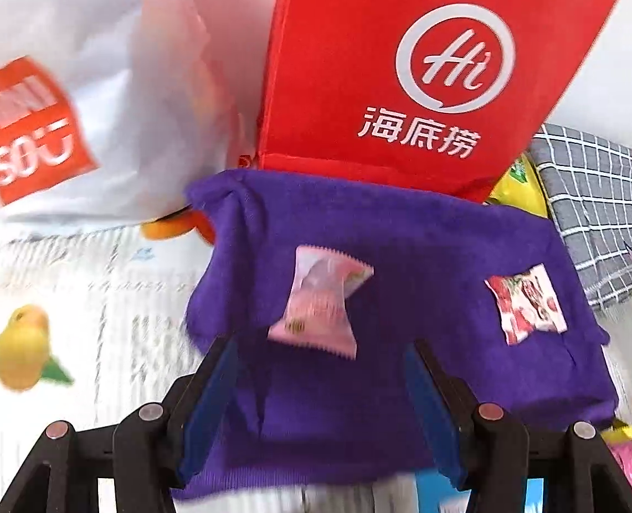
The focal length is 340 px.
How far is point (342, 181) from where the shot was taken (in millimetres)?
257

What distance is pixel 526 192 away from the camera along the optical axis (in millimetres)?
309

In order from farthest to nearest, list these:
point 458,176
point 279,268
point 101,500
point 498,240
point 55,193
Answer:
point 498,240
point 458,176
point 279,268
point 55,193
point 101,500

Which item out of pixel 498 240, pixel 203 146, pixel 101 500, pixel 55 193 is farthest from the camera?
pixel 498 240

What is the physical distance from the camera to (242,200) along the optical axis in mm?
231

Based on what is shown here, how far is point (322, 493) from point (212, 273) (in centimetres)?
14.7

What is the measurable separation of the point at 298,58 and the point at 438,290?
0.200m

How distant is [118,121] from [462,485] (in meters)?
0.202

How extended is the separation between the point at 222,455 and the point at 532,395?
238 mm

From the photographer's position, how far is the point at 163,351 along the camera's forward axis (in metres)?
0.189

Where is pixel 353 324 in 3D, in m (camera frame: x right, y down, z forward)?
(0.025, 0.046, 0.228)

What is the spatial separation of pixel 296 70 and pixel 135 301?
17.9 centimetres

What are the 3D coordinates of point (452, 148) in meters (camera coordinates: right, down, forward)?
(0.106, -0.084, 0.241)

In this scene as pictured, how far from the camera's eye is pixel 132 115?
0.148 metres

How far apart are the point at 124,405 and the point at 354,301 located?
0.552ft

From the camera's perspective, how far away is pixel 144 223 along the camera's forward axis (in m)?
0.238

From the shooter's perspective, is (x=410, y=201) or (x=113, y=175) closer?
(x=113, y=175)

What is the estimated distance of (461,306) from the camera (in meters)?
0.257

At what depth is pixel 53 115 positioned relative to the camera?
0.129 metres

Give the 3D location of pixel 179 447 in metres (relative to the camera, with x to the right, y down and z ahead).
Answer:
(-0.031, 0.044, 0.064)

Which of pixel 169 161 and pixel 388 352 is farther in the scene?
pixel 388 352

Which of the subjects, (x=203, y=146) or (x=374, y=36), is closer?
(x=374, y=36)

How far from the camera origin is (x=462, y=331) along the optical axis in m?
0.244
